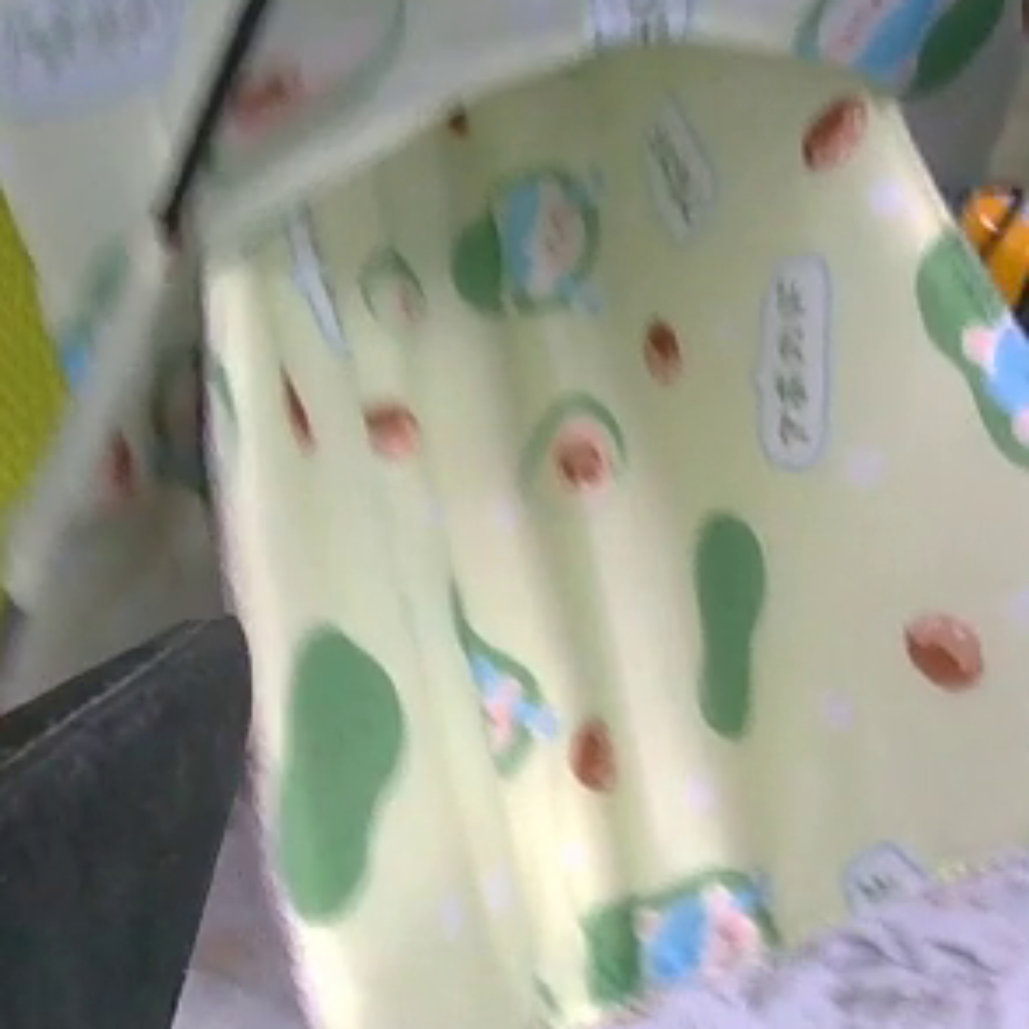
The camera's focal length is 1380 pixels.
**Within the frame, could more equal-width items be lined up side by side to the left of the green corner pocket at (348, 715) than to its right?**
no

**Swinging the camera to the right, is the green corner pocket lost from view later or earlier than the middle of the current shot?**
earlier

